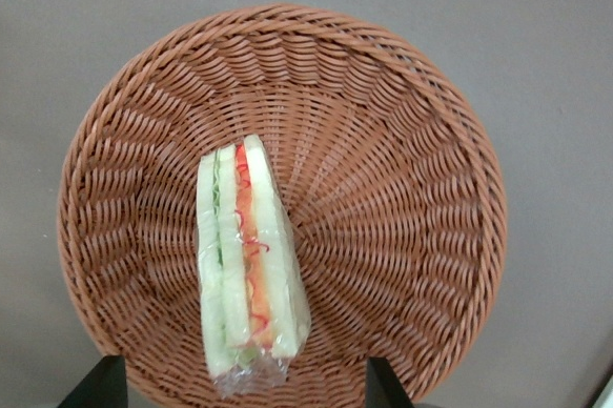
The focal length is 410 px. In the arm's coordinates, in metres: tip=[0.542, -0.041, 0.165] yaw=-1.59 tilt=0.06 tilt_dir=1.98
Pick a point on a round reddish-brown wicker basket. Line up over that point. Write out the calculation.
Round reddish-brown wicker basket: at (403, 185)
Where the gripper would land: (259, 319)
Gap right in the image: about 0.094 m
Gap up in the image: about 0.059 m
Image right, in the arm's axes = (cos(yaw), sin(yaw)) = (cos(-1.59), sin(-1.59)) = (-0.019, -1.000)
Image up, in the arm's axes = (-sin(yaw), cos(yaw)) = (1.000, -0.019)
Move = gap right * image right + gap up * image up = 0.094 * (-0.019, -1.000) + 0.059 * (1.000, -0.019) = (0.057, -0.095) m
New position = tip + move = (0.542, -0.041) + (0.057, -0.095) = (0.599, -0.136) m
Length of the move = sqrt(0.057^2 + (-0.095)^2) = 0.111 m
Lined up already (within 0.02 m)? 0.111 >= 0.02, so no
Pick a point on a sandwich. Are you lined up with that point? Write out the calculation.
Sandwich: at (245, 280)
Where the gripper would land: (259, 319)
Gap right in the image: about -0.008 m
Gap up in the image: about 0.016 m
Image right, in the arm's axes = (cos(yaw), sin(yaw)) = (cos(-1.59), sin(-1.59)) = (-0.019, -1.000)
Image up, in the arm's axes = (-sin(yaw), cos(yaw)) = (1.000, -0.019)
Move = gap right * image right + gap up * image up = -0.008 * (-0.019, -1.000) + 0.016 * (1.000, -0.019) = (0.016, 0.008) m
New position = tip + move = (0.542, -0.041) + (0.016, 0.008) = (0.558, -0.033) m
Length of the move = sqrt(0.016^2 + 0.008^2) = 0.018 m
Lined up (within 0.02 m)? 0.018 < 0.02, so yes
